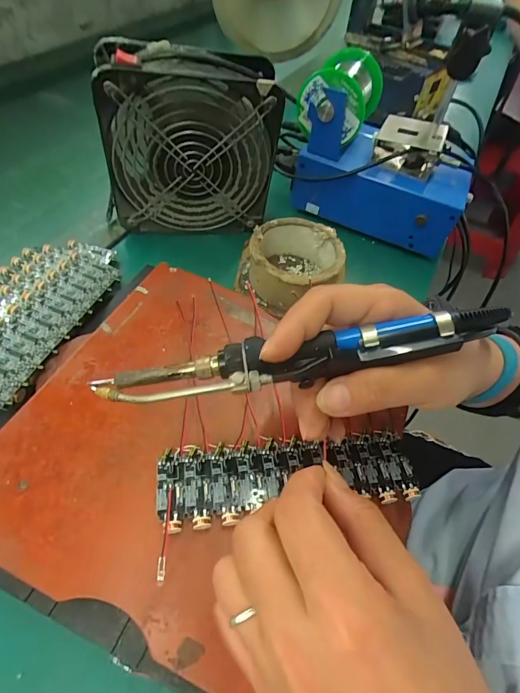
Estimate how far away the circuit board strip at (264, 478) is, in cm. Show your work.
Edge pixels: (156, 491), (409, 461)
Actual size ≈ 15.4 cm
Size in the image = √((409 − 156)² + (491 − 461)²) = 255 px
Focal length ≈ 380 px
Distance from the camera = focal length × actual size / size in the image = 380 × 15.4 / 255 = 22.9 cm
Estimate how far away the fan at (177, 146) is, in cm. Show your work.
Edge pixels: (188, 45), (188, 231)
Actual size ≈ 17.3 cm
Size in the image = 231 − 45 = 186 px
Distance from the camera = focal length × actual size / size in the image = 380 × 17.3 / 186 = 35.3 cm
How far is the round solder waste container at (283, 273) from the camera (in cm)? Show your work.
Edge pixels: (238, 267), (346, 267)
Actual size ≈ 10.4 cm
Size in the image = 346 − 238 = 108 px
Distance from the camera = focal length × actual size / size in the image = 380 × 10.4 / 108 = 36.6 cm
